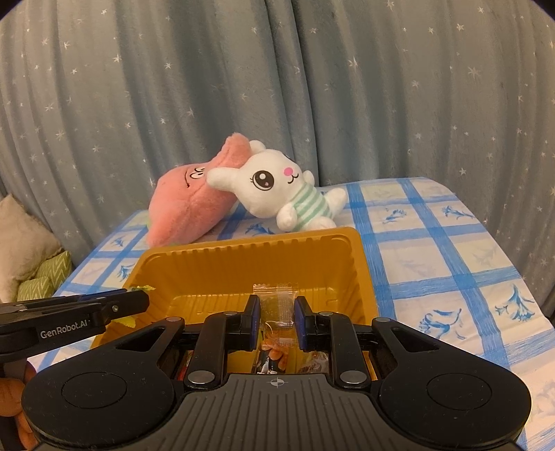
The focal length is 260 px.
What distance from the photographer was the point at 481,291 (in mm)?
231

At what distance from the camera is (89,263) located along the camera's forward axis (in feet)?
1.516

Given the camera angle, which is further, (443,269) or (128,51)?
(128,51)

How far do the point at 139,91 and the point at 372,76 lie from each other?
21.98 inches

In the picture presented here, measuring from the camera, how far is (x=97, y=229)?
0.761 m

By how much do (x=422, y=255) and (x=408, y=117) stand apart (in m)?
0.366

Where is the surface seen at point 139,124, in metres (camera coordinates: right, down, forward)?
(-0.356, -0.298, 0.553)

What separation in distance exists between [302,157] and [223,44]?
30.4cm

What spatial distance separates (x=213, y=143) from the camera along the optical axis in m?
0.627

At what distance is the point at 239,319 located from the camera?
0.321 ft

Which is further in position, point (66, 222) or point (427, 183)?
point (66, 222)

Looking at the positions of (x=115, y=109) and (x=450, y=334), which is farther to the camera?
(x=115, y=109)

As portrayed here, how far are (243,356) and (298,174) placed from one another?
24.6 centimetres

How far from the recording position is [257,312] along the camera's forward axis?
11.4 cm

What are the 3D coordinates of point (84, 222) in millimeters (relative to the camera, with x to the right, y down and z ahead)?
(-710, -63, 758)

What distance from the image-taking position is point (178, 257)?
0.300 m

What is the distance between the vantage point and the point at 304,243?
0.270m
